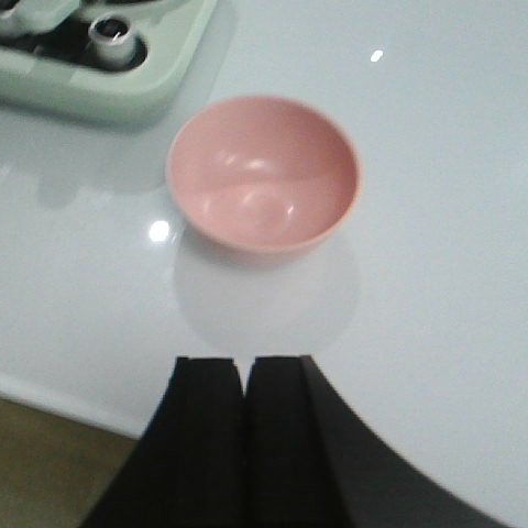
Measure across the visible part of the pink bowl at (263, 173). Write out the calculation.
True size ≈ 13.7 cm
Edges: (167, 174), (359, 174)
Size in pixels = 359 − 167 = 192 px
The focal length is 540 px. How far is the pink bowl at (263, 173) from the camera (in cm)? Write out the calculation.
Distance = focal length × true size / size in pixels = 540 × 13.7 / 192 = 38.5 cm
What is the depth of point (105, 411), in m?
0.337
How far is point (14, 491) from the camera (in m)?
1.025
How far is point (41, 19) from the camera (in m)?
0.369
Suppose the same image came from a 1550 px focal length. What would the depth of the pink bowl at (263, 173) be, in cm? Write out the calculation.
Distance = focal length × true size / size in pixels = 1550 × 13.7 / 192 = 110.6 cm
